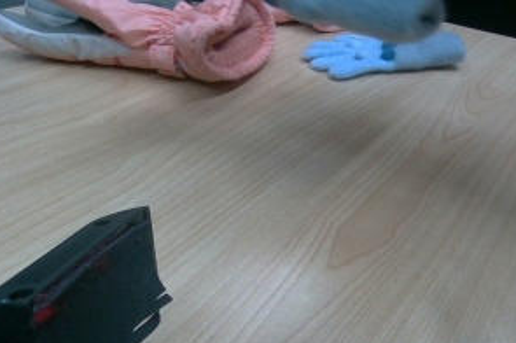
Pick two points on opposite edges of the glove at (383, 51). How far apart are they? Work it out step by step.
Real size ≈ 12.8 cm
Endpoints: (311, 61), (462, 42)
Apparent size = √((462 − 311)² + (61 − 42)²) = 152 px
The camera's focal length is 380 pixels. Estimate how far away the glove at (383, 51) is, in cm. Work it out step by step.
Distance = focal length × real size ÷ apparent size = 380 × 12.8 ÷ 152 = 32.0 cm
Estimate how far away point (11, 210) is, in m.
0.177
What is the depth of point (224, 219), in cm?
17.8
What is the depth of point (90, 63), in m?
0.306
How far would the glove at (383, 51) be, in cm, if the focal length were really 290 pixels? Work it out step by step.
Distance = focal length × real size ÷ apparent size = 290 × 12.8 ÷ 152 = 24.4 cm
